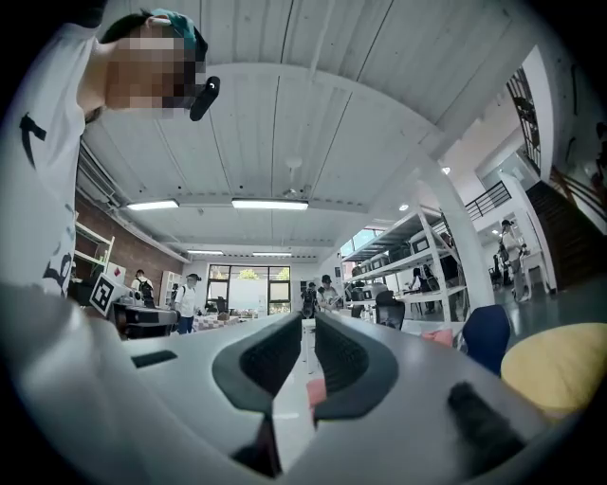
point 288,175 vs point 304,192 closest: point 288,175
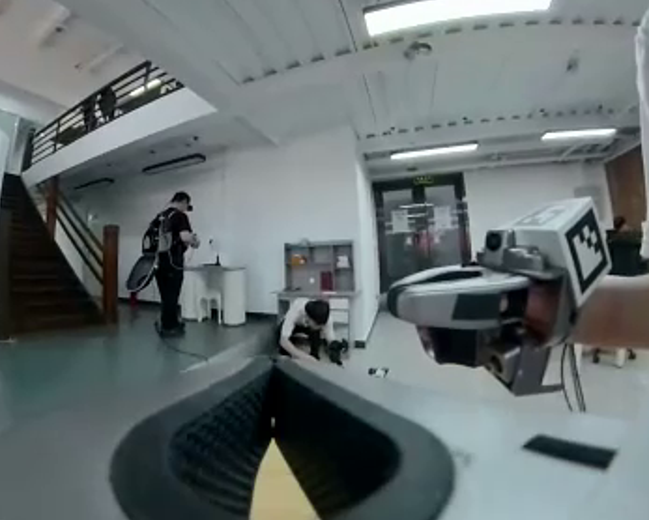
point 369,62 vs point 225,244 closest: point 369,62
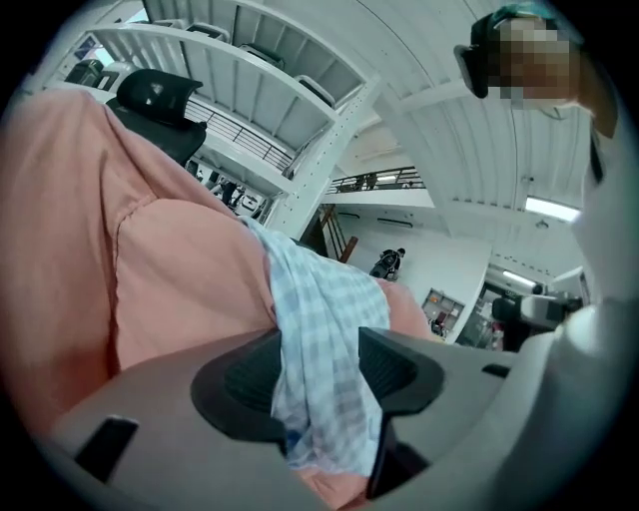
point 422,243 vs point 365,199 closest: point 422,243
